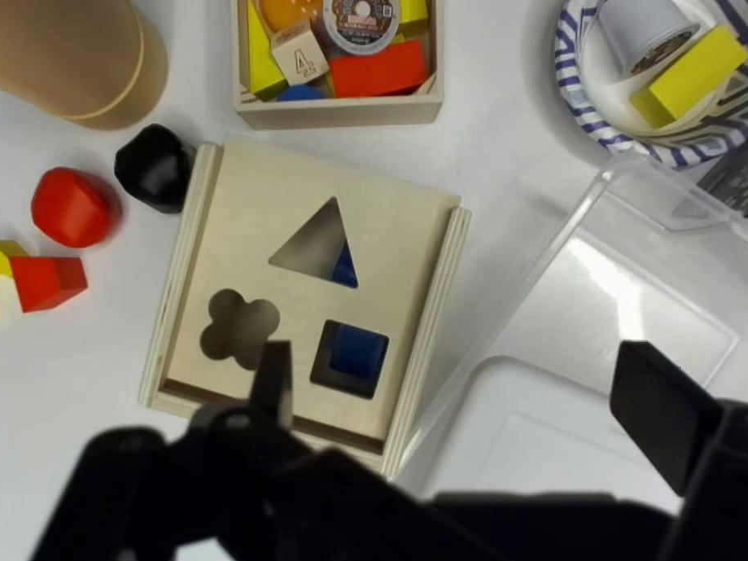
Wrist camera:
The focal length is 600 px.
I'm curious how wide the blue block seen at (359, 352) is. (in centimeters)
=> 2.7
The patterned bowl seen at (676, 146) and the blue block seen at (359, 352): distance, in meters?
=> 0.257
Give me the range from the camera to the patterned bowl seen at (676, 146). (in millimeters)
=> 390
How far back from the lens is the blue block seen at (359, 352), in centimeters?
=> 31.4
